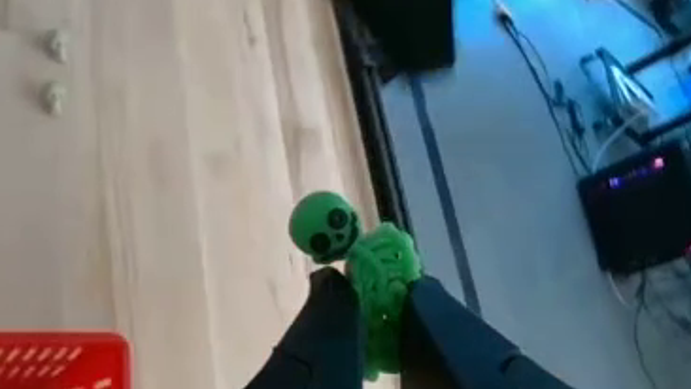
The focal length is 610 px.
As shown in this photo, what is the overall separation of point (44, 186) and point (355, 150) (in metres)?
0.283

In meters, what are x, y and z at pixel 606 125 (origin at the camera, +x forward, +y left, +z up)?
(3.597, -1.528, 0.403)

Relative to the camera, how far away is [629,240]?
279.3 cm

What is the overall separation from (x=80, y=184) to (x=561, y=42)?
370.8cm

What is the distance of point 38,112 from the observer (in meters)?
0.372

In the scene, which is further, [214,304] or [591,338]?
[591,338]

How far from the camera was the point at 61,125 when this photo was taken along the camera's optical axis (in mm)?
379

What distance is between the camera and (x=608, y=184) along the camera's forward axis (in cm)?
296.8

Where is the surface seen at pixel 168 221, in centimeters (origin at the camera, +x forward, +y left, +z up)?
(40.6, 11.8, -1.8)

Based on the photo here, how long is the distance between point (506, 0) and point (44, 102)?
3.306 m

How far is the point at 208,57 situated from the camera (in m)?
0.488

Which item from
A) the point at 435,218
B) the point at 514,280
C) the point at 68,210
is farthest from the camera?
the point at 514,280

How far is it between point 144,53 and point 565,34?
12.320ft

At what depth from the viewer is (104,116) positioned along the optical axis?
0.403m

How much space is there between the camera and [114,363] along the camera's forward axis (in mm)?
291

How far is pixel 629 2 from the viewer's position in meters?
5.131

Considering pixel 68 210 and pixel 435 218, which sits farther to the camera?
pixel 435 218

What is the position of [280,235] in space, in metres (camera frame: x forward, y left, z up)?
(0.466, 0.050, -0.031)

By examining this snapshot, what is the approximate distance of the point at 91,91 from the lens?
1.323 ft

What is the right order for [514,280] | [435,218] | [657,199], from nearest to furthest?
1. [435,218]
2. [514,280]
3. [657,199]

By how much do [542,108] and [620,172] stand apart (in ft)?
1.606

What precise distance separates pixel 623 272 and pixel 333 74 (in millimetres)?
2597

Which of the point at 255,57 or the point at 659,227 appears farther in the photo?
the point at 659,227
